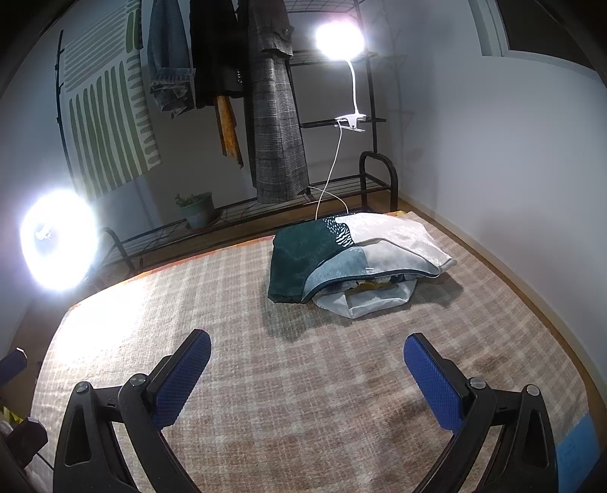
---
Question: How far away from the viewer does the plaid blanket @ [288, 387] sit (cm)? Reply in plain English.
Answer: The depth is 25.1cm.

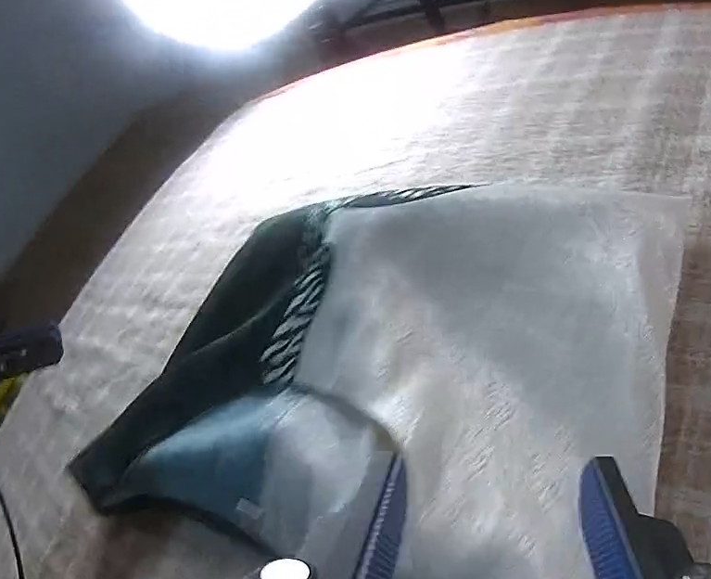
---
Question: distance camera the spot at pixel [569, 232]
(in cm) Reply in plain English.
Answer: The camera is 22.3cm from the spot at pixel [569, 232].

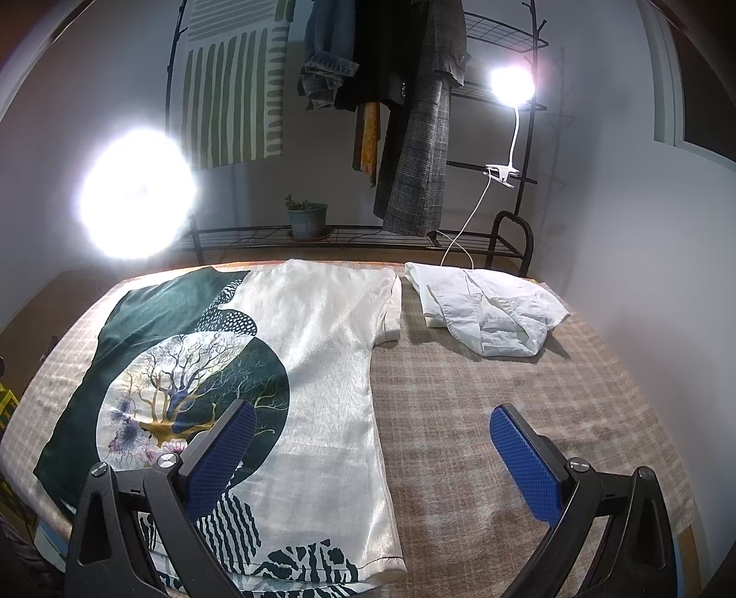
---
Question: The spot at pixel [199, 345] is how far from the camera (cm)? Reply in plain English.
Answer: I'd say 33.7cm.

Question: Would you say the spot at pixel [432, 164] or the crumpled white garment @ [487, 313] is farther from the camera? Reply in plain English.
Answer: It's the spot at pixel [432, 164].

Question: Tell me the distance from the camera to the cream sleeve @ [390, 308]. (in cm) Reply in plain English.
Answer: Roughly 43.8cm from the viewpoint.

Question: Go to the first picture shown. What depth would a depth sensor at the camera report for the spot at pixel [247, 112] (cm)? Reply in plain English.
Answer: Depth: 60.9cm.

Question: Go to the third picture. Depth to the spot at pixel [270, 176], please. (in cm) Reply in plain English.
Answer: Roughly 129.0cm.

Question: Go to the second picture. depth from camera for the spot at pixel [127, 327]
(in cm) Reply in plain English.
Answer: Roughly 46.2cm from the viewpoint.

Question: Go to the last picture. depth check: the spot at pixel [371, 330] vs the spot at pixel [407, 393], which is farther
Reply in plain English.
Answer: The spot at pixel [371, 330] is deeper.

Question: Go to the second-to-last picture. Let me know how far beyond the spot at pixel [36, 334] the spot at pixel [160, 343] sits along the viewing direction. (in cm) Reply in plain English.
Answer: 9.7cm behind.

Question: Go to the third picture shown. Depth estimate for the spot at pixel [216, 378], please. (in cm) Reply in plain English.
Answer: Looks like 29.2cm.

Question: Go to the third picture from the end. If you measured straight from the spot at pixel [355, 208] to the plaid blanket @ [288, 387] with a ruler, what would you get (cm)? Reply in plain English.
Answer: I get 111.3cm.

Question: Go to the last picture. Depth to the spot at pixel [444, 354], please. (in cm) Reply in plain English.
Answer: 36.6cm.

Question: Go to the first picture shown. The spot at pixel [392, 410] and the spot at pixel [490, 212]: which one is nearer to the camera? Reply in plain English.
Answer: The spot at pixel [392, 410] is the nearer one.

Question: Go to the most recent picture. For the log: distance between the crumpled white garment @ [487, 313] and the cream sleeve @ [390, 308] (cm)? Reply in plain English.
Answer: It's about 14.7cm.

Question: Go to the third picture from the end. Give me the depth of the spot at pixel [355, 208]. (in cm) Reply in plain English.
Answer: The depth is 122.9cm.

